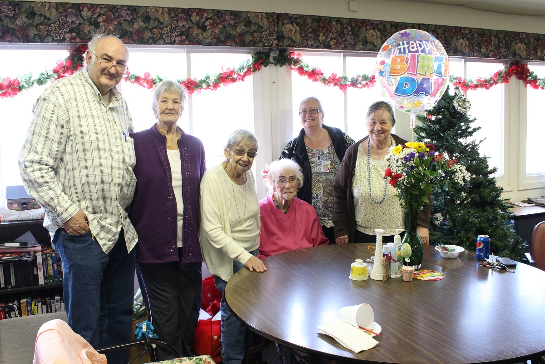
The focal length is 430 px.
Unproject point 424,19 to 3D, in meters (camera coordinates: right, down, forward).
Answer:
(1.51, -1.62, 4.24)

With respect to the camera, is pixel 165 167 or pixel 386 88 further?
pixel 386 88

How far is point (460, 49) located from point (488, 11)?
709 mm

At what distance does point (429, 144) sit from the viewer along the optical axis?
1880mm

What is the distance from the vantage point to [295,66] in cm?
365

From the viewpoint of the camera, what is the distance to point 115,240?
81.0 inches

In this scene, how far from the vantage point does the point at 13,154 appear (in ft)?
10.5

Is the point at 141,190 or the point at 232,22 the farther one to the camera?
the point at 232,22

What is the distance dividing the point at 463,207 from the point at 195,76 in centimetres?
248

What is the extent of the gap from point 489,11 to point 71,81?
4340 millimetres

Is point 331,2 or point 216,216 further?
point 331,2

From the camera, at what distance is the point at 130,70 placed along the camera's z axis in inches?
129

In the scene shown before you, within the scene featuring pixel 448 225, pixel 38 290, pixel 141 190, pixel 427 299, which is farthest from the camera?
pixel 448 225

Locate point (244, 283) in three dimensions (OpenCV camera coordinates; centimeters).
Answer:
(-13, 46, 193)

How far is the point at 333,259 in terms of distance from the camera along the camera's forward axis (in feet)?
7.39

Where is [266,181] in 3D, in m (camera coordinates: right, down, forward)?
(-0.04, 0.00, 2.92)

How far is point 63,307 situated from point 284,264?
1.77 m

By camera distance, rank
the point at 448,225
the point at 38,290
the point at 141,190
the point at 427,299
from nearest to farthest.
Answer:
the point at 427,299 < the point at 141,190 < the point at 38,290 < the point at 448,225

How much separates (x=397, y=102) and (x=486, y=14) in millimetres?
2221

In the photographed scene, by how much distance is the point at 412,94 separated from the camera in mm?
3082

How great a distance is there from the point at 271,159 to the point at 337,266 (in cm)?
174

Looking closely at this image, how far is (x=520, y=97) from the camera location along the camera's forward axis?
4.85 m

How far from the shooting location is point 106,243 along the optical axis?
2.01m
